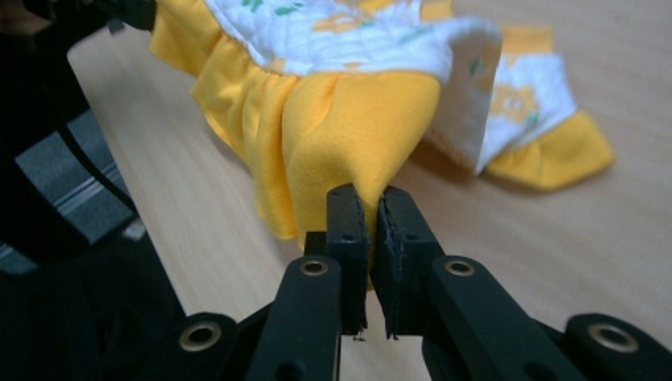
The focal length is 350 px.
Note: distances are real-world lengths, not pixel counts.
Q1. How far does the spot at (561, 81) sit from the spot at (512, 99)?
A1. approximately 1.3 in

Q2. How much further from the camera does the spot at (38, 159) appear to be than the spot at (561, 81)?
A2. approximately 42.3 in

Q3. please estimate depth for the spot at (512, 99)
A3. approximately 7.6 in

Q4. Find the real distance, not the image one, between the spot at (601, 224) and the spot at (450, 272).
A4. approximately 5.7 in

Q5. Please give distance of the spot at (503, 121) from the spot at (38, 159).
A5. approximately 63.6 in

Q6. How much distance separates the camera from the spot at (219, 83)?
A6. approximately 8.1 in

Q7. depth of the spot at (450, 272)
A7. approximately 2.6 in

